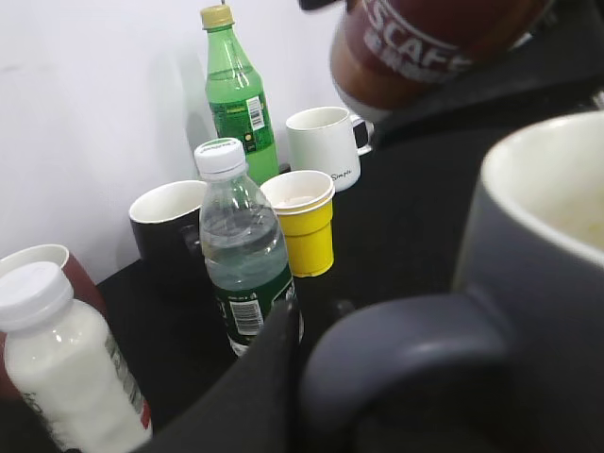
estimated depth of pixel x=254, y=289 ... 32 cm
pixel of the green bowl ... Green bowl not visible
d(pixel x=125, y=215, pixel x=335, y=161) ... 26 cm
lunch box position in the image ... Not in view
real distance pixel x=110, y=46 to the black cup @ x=170, y=226 ... 20 cm
